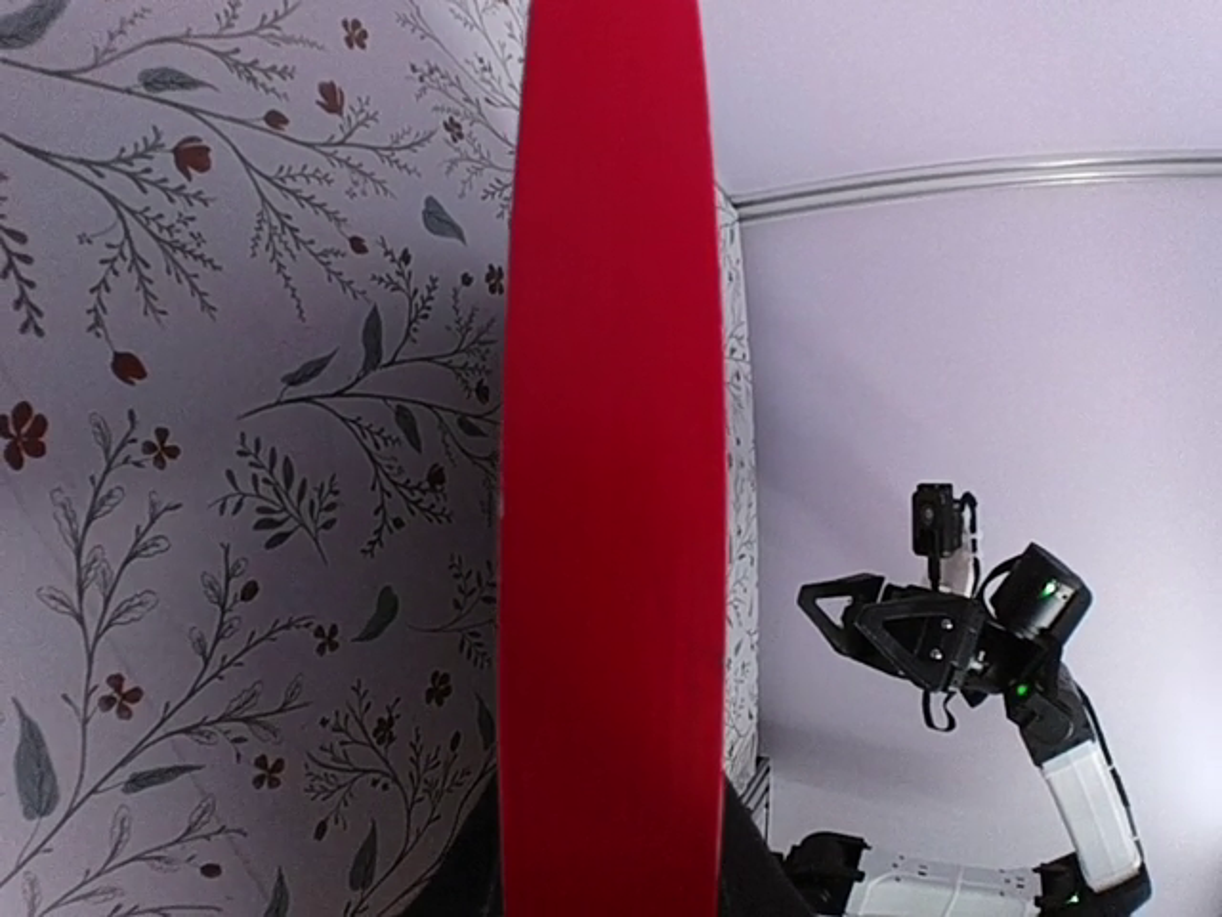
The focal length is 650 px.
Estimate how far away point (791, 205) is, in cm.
78.3
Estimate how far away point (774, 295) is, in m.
0.808
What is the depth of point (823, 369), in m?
0.775
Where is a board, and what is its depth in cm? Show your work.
Location: (613, 434)
Opposite edges: (503, 458), (726, 458)
Span in the image = 726 − 503 = 223 px
Actual span ≈ 2.0 cm
Distance from the camera = focal length × actual span ÷ span in the image = 650 × 2.0 ÷ 223 = 5.8 cm
